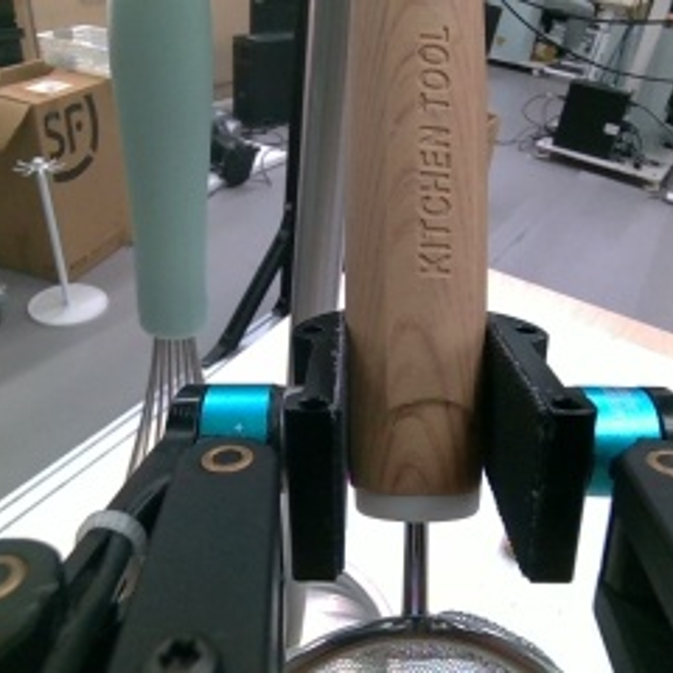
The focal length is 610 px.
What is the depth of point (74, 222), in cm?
175.0
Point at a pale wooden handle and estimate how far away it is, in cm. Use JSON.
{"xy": [416, 245], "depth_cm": 9.7}
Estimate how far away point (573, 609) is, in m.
0.43
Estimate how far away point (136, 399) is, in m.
1.48
